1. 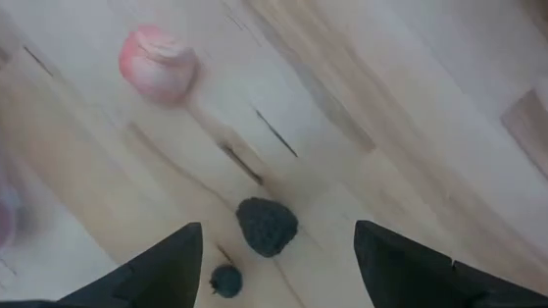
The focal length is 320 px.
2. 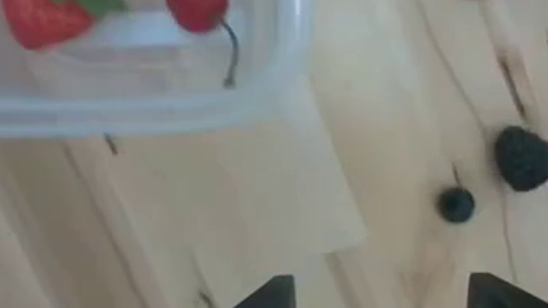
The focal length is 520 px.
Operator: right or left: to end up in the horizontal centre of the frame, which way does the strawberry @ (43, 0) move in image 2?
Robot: right
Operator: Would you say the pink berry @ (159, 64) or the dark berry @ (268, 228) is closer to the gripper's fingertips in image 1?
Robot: the dark berry
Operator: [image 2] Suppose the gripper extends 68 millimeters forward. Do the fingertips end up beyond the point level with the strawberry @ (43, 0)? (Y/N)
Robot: N
